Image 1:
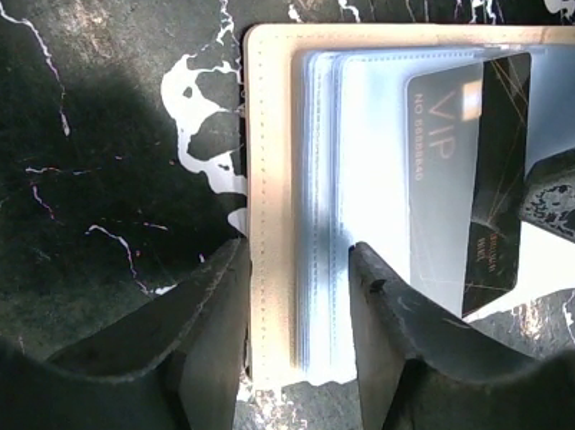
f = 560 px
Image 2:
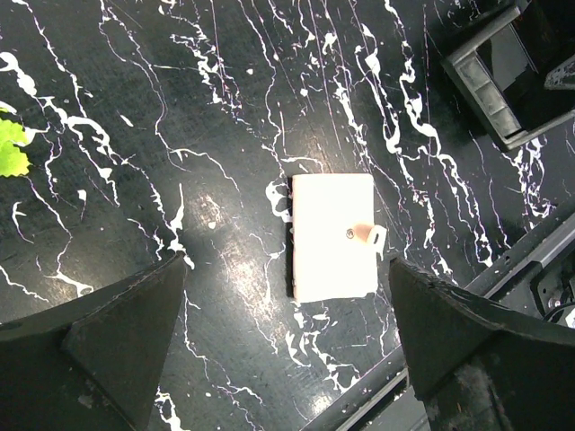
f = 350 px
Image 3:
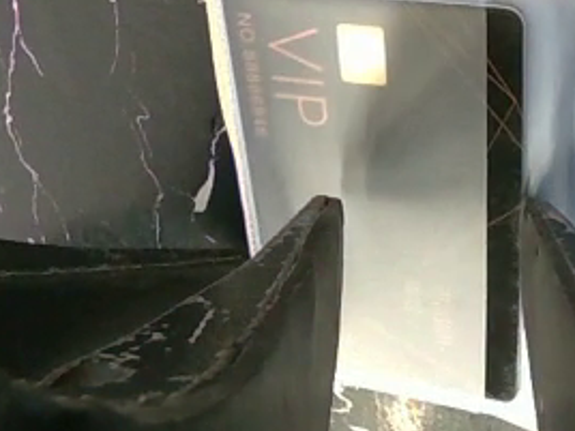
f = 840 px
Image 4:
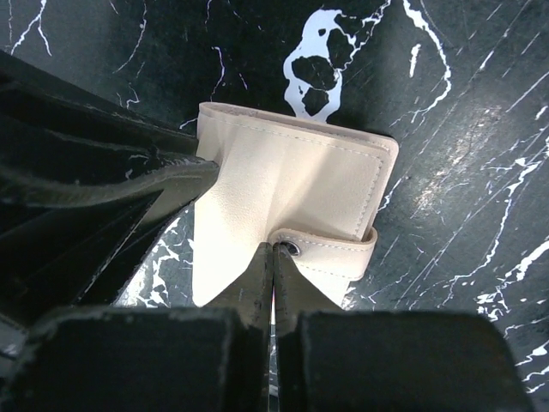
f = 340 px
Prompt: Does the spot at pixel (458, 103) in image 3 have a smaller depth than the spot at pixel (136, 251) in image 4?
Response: no

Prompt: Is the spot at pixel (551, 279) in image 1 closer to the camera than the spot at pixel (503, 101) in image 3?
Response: no

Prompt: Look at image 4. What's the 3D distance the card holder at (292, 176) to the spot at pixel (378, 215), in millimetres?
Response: 48 mm

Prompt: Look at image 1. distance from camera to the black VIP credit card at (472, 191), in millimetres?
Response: 175 mm

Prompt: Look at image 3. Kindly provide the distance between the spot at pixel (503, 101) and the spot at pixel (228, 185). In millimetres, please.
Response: 83 mm

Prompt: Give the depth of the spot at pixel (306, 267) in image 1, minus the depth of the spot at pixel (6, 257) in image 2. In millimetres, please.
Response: -64 mm

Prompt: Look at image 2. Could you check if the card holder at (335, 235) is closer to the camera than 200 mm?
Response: no

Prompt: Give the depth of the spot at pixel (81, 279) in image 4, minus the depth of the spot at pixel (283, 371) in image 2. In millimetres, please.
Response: -211 mm

